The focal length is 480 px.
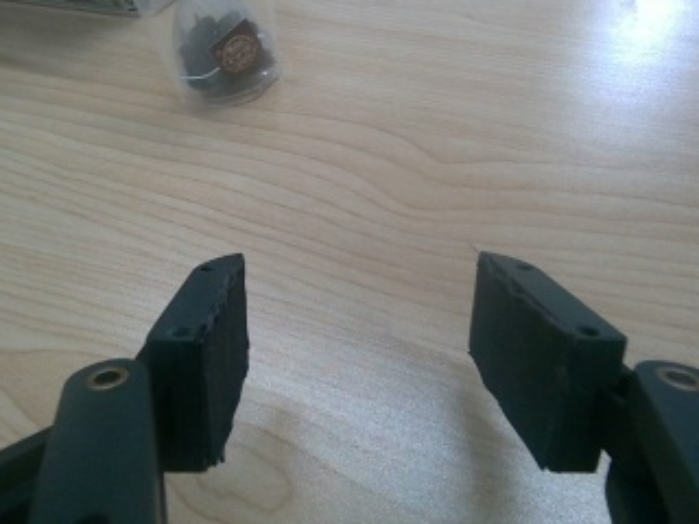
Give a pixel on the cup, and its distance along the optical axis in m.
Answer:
(223, 51), 0.186 m

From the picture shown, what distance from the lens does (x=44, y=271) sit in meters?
0.15

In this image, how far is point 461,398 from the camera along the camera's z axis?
0.12m

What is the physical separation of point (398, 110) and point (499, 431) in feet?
0.43

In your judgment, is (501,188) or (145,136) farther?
(145,136)

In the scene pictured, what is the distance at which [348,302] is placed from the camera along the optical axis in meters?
0.14

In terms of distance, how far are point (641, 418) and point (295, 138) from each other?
0.506 feet

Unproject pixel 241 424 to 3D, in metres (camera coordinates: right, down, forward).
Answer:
(-0.028, 0.041, 0.119)

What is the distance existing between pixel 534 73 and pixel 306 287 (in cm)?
14.0

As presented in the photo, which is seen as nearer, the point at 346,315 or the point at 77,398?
the point at 77,398

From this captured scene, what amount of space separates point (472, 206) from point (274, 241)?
6.7 centimetres

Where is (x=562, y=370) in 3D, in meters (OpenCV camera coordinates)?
(0.031, 0.016, 0.072)

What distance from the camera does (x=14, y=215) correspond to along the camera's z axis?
0.563 feet

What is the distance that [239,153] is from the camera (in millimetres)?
185

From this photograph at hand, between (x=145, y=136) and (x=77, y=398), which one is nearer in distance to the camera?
(x=77, y=398)

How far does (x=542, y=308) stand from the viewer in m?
0.08

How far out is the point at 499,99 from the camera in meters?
0.19

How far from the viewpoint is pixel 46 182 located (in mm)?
182
